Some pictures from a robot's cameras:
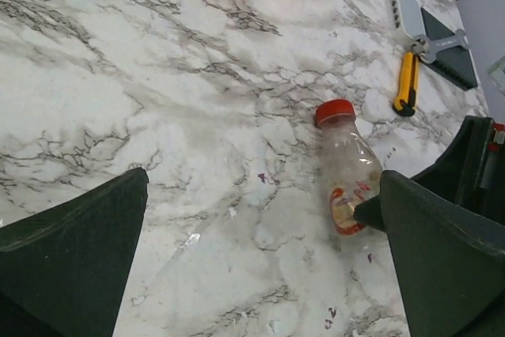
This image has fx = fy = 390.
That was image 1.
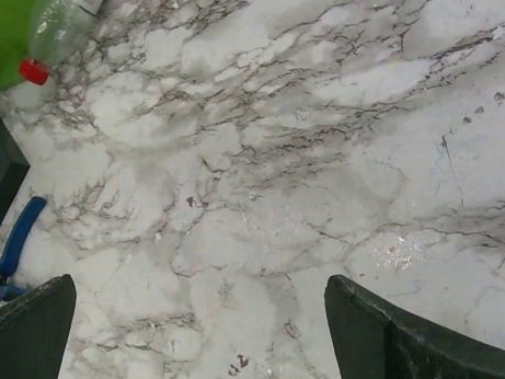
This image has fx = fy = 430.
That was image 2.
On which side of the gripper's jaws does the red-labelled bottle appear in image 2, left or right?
Left
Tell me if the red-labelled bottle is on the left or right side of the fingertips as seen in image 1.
Right
